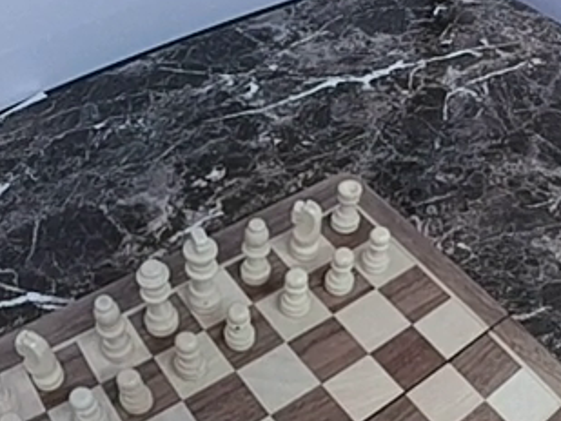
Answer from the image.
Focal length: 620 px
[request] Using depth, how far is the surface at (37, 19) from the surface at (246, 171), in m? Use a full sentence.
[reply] Going straight from the surface at (37, 19) to the surface at (246, 171) covers 0.230 metres.
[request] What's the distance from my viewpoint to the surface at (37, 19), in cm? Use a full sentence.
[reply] The surface at (37, 19) lies at roughly 48.4 centimetres from the camera.
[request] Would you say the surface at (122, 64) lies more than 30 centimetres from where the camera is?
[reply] Yes
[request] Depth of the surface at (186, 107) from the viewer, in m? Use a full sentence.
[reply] The z-distance from the camera to the surface at (186, 107) is 0.492 metres.
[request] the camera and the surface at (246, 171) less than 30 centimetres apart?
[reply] No
